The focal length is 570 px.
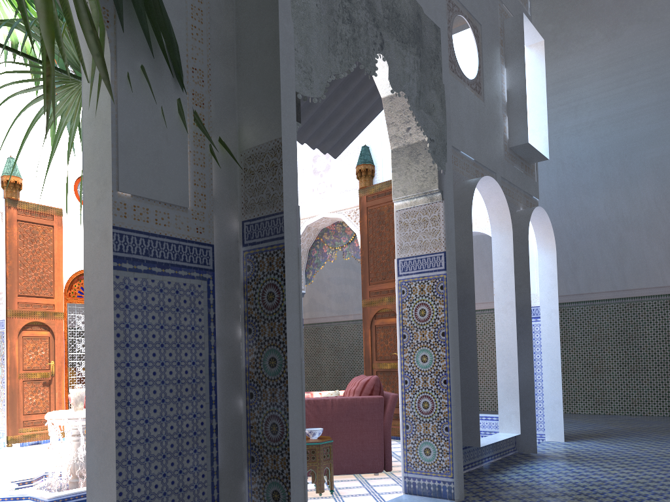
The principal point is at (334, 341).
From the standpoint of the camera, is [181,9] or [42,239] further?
[42,239]

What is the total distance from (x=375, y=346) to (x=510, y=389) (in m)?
2.00

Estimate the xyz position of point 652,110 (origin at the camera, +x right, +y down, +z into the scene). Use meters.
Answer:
(3.50, -2.55, 6.32)

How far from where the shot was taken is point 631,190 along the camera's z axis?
6.44 m

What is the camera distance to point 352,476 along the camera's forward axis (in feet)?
12.7

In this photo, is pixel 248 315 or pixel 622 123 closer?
pixel 248 315

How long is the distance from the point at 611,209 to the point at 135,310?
6.28m

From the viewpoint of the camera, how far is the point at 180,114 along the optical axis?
1.88 meters

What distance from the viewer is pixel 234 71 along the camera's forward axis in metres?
2.12

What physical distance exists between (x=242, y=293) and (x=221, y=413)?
441mm

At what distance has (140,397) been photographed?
5.68ft

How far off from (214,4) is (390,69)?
0.76 m

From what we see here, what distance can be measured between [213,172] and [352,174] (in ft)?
13.7

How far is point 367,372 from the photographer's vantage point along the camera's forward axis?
573cm

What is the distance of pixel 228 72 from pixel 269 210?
1.82 ft

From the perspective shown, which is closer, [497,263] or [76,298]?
[497,263]

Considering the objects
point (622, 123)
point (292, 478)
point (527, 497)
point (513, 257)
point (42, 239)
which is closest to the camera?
point (292, 478)

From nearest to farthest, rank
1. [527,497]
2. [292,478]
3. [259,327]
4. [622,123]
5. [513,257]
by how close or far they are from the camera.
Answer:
1. [292,478]
2. [259,327]
3. [527,497]
4. [513,257]
5. [622,123]

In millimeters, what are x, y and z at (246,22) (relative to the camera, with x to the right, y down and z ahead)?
(-324, -1166, 2093)

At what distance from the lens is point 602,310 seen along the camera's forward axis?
660 centimetres

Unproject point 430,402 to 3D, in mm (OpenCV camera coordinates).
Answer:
(469, 300, 2821)

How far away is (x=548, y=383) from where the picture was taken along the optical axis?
15.3ft

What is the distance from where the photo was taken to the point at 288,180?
1.88 metres
